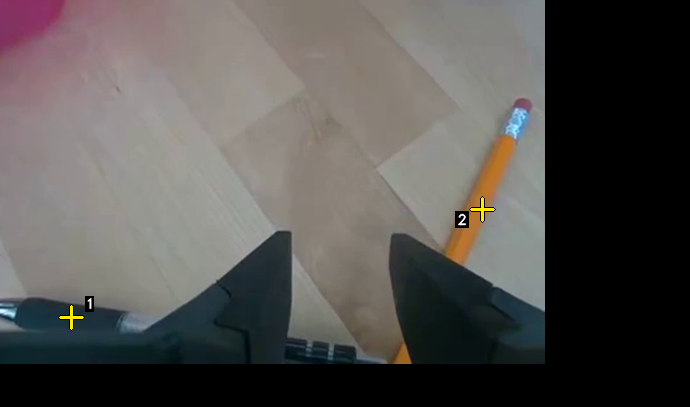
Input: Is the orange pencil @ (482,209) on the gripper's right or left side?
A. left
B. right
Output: B
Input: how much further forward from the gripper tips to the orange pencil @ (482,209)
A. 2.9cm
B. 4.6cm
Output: B
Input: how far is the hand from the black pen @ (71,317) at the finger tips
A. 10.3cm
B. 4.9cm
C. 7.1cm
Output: A
